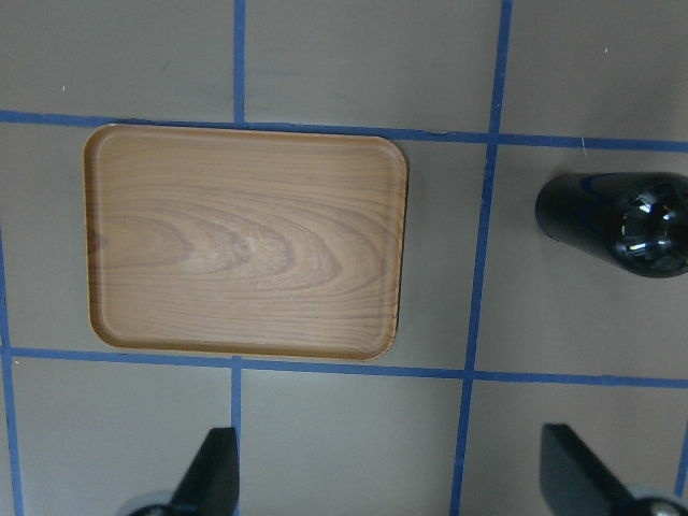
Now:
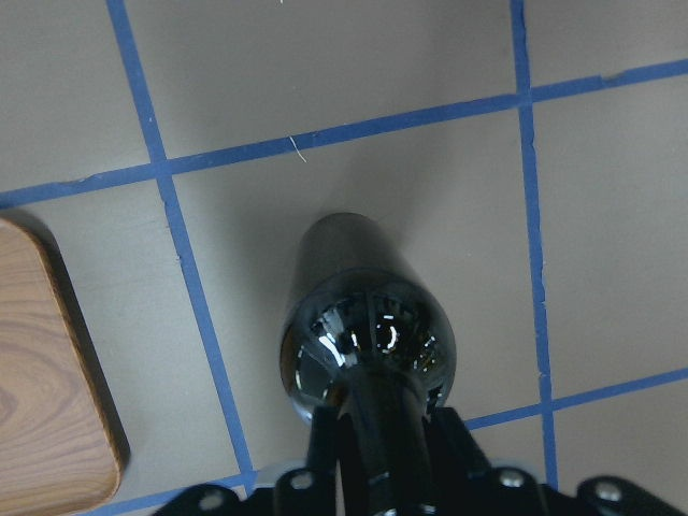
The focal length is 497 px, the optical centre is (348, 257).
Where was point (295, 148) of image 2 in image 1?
[582, 146]
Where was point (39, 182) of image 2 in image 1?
[415, 127]
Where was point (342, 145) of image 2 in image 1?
[613, 151]
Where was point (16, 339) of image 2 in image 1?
[360, 226]
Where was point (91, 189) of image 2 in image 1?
[445, 140]
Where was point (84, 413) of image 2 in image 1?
[381, 291]
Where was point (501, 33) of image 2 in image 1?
out of view
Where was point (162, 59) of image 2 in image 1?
[520, 70]
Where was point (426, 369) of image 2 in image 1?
out of view
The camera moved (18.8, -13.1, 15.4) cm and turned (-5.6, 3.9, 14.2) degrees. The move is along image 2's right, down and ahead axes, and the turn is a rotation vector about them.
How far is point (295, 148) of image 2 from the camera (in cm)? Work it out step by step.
In image 1: (582, 146)
Lens distortion: small
With the camera's turn undone = (582, 146) rotated by (5.6, -3.9, -14.2) degrees = (509, 47)
Shift in x = 509 - 295 = 214 px
Pixels from centre = 509 - 348 = 161 px
Depth = (focal length * move right - pixels from centre * move ahead) / shift = (497 * 18.8 - 161 * 15.4) / 214 = (9343.6 - 2479.4) / 214 = 6864.2 / 214 = 32.1 cm
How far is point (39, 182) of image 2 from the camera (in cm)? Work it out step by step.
In image 1: (415, 127)
Lens distortion: small
With the camera's turn undone = (415, 127) rotated by (5.6, -3.9, -14.2) degrees = (342, 66)
Shift in x = 342 - 39 = 303 px
Pixels from centre = 342 - 348 = -6 px
Depth = (focal length * move right - pixels from centre * move ahead) / shift = (497 * 18.8 - (-6) * 15.4) / 303 = (9343.6 - (-92.4)) / 303 = 9436 / 303 = 31.1 cm
